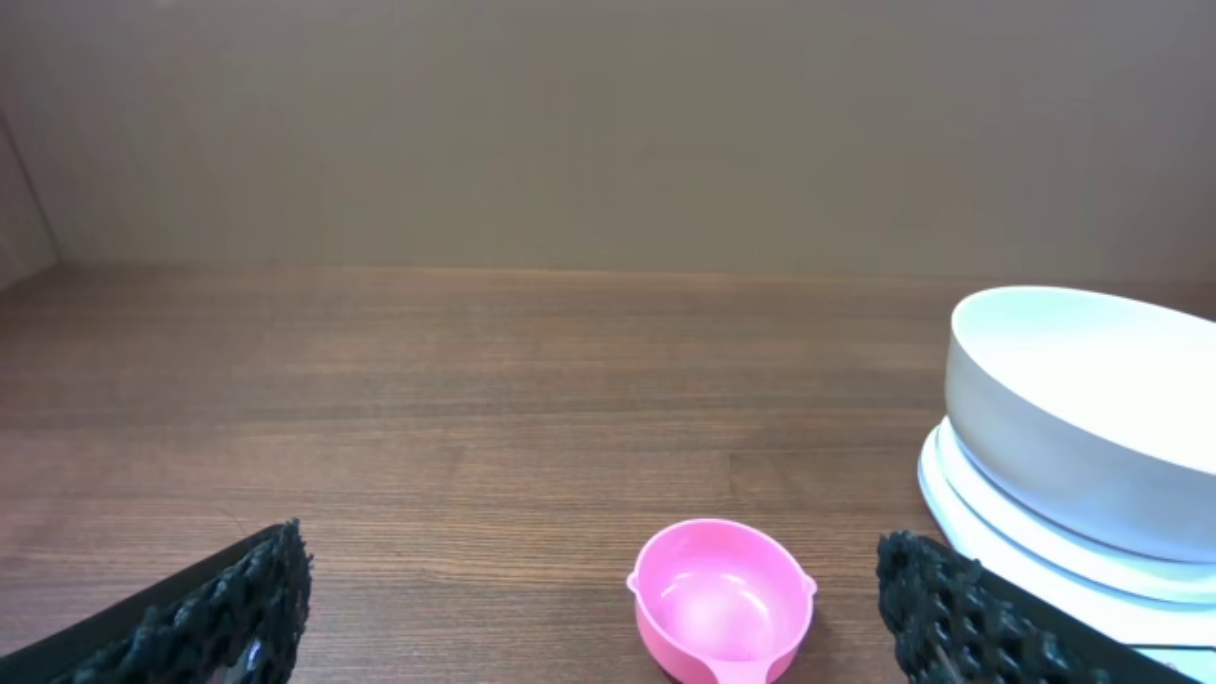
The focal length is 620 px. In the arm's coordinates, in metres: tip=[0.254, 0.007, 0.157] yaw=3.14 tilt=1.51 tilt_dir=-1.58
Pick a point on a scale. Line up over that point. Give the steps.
Scale: at (1167, 627)
Going straight down, the gripper lands: below the image
Gap right in the image ≈ 0.240 m
Gap up in the image ≈ 0.099 m
Image right, in the arm's axes = (cos(yaw), sin(yaw)) = (cos(3.14), sin(3.14)) = (-1.000, 0.002)
Image up, in the arm's axes = (-sin(yaw), cos(yaw)) = (-0.002, -1.000)
Move = gap right · image right + gap up · image up = 0.240 · (-1.000, 0.002) + 0.099 · (-0.002, -1.000) = (-0.240, -0.099) m
Target = tip + move = (0.254, 0.007) + (-0.240, -0.099) = (0.014, -0.092) m
Length of the move = √((-0.240)² + (-0.099)²) = 0.260 m
Already lined up (within 0.02 m)? 0.260 ≥ 0.02, so no
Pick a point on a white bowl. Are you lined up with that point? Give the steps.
White bowl: at (1083, 367)
Going straight down, the gripper lands: below the image
Gap right in the image ≈ 0.282 m
Gap up in the image ≈ 0.239 m
Image right, in the arm's axes = (cos(yaw), sin(yaw)) = (cos(3.14), sin(3.14)) = (-1.000, 0.002)
Image up, in the arm's axes = (-sin(yaw), cos(yaw)) = (-0.002, -1.000)
Move = gap right · image right + gap up · image up = 0.282 · (-1.000, 0.002) + 0.239 · (-0.002, -1.000) = (-0.282, -0.238) m
Target = tip + move = (0.254, 0.007) + (-0.282, -0.238) = (-0.028, -0.231) m
Length of the move = √((-0.282)² + (-0.238)²) = 0.369 m
Lined up (within 0.02 m)? 0.369 ≥ 0.02, so no
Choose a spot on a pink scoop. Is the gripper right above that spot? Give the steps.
Pink scoop: at (719, 586)
Going straight down, the gripper lands: below the image
Gap right in the image ≈ 0.055 m
Gap up in the image ≈ 0.128 m
Image right, in the arm's axes = (cos(yaw), sin(yaw)) = (cos(3.14), sin(3.14)) = (-1.000, 0.002)
Image up, in the arm's axes = (-sin(yaw), cos(yaw)) = (-0.002, -1.000)
Move = gap right · image right + gap up · image up = 0.055 · (-1.000, 0.002) + 0.128 · (-0.002, -1.000) = (-0.055, -0.128) m
Target = tip + move = (0.254, 0.007) + (-0.055, -0.128) = (0.199, -0.121) m
Length of the move = √((-0.055)² + (-0.128)²) = 0.139 m
Lined up (within 0.02 m)? 0.139 ≥ 0.02, so no
